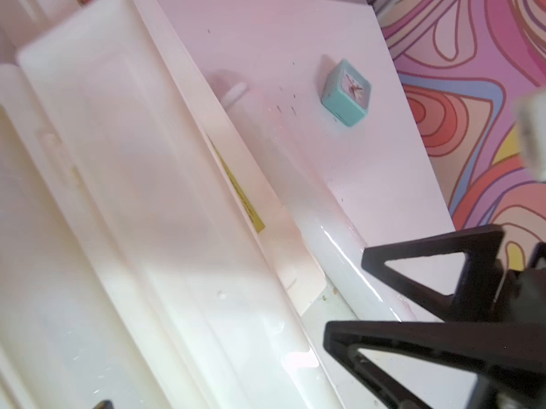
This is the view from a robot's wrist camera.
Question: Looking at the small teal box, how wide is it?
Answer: 7.2 centimetres, roughly.

